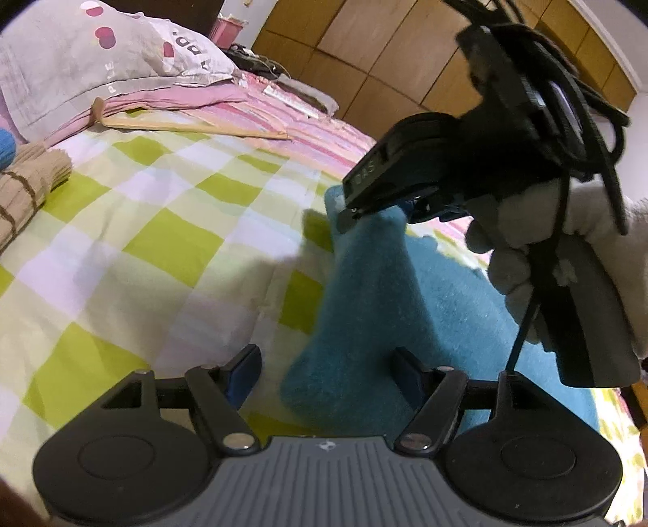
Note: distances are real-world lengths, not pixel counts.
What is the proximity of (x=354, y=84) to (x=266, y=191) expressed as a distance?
1.941 m

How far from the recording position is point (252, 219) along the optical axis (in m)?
0.244

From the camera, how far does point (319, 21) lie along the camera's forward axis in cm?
147.8

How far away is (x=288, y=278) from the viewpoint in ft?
0.688

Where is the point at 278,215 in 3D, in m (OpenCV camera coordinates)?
(-0.044, -0.059, 0.268)

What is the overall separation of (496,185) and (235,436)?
0.431 feet

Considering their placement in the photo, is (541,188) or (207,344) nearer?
(541,188)

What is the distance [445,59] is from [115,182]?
7.329 ft

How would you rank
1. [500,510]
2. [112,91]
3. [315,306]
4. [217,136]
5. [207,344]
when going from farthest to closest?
[217,136]
[112,91]
[315,306]
[207,344]
[500,510]

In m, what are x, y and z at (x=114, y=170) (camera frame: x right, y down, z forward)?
(-0.182, -0.095, 0.201)

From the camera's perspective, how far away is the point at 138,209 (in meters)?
0.185

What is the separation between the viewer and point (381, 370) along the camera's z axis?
147 millimetres

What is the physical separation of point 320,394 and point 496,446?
95 millimetres

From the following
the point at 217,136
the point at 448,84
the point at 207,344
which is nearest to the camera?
the point at 207,344

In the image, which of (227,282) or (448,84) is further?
(448,84)

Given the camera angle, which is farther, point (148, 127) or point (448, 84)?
point (448, 84)

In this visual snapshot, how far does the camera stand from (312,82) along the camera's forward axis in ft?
5.797

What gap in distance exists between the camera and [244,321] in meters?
0.168

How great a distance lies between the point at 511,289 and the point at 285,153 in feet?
1.432

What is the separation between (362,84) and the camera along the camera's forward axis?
5.737ft

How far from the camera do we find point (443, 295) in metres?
0.214

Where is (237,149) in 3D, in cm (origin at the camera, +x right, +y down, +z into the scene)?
(-12.1, -18.0, 37.4)

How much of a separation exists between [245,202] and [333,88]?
1981mm
